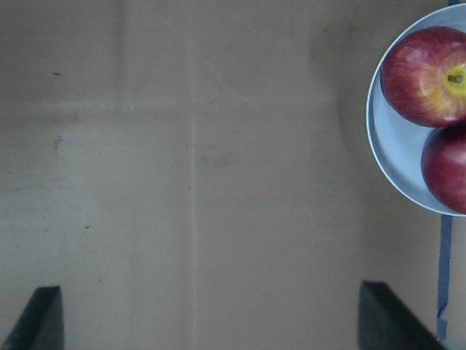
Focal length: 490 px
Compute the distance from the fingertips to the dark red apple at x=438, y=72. About 29.0 centimetres.
